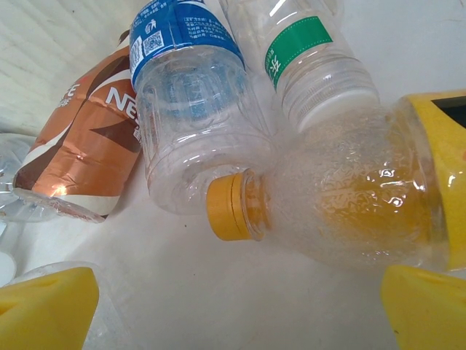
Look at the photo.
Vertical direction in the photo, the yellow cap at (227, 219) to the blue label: up.
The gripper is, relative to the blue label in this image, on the right.
